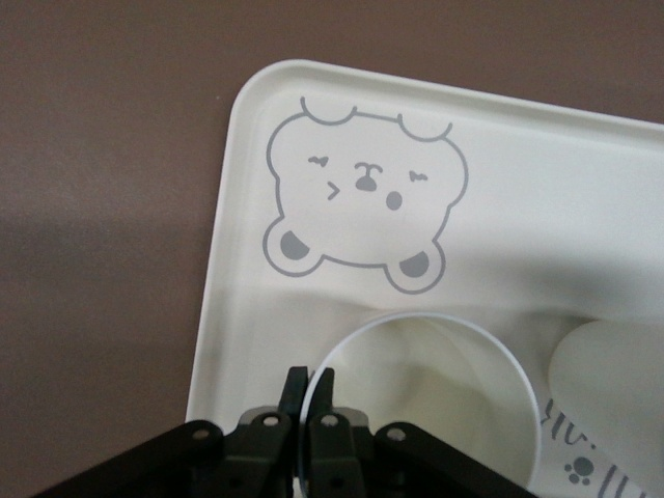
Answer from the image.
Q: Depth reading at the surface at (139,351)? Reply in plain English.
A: The surface at (139,351) is at a depth of 20.4 centimeters.
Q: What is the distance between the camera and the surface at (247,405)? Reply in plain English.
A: The surface at (247,405) is at a depth of 20.3 centimeters.
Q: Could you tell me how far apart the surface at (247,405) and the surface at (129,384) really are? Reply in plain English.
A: The vector from the surface at (247,405) to the surface at (129,384) has a length of 6.2 centimeters.
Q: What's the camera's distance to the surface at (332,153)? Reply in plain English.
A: The surface at (332,153) has a depth from the camera of 20.3 centimeters.
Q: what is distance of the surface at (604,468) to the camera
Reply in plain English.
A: From the lens, the surface at (604,468) is about 21.6 centimeters away.
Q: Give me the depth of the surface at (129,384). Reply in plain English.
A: Looking through the camera, the surface at (129,384) is about 20.4 centimeters away.
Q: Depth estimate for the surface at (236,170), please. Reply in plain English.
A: Relative to the camera, the surface at (236,170) sits at a depth of 19.7 centimeters.
